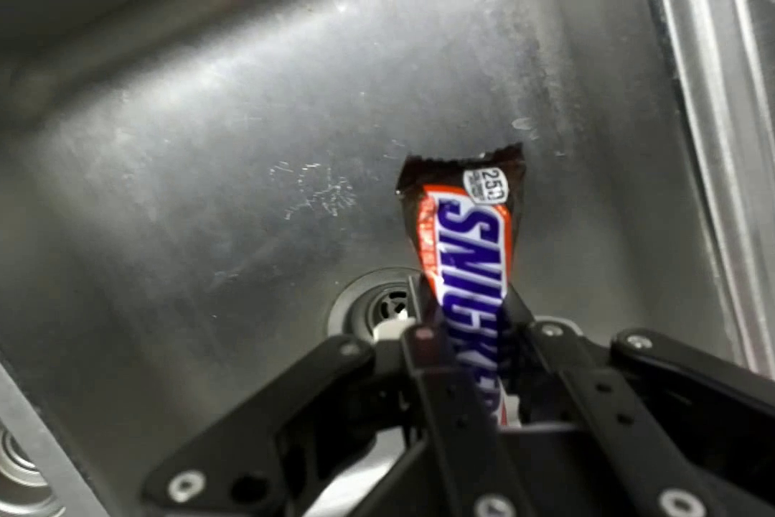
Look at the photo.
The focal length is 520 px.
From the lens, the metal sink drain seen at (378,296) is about 410mm away.
